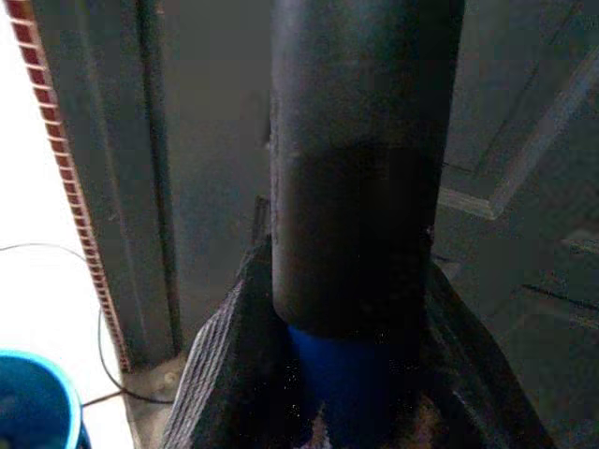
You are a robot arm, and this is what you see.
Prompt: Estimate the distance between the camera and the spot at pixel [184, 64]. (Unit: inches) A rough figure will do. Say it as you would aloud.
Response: thirteen inches

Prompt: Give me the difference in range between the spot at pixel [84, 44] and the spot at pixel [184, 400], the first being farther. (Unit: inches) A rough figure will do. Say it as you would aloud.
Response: ten inches

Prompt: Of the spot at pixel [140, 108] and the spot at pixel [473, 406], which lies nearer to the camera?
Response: the spot at pixel [473, 406]

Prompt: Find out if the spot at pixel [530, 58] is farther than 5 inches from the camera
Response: yes

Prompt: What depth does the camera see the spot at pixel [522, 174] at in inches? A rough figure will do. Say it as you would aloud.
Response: thirteen inches

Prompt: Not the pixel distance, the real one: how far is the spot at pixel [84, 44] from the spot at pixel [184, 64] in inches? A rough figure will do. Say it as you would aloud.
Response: three inches

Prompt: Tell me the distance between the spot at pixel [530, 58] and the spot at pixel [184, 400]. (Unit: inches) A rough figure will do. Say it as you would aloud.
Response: twelve inches

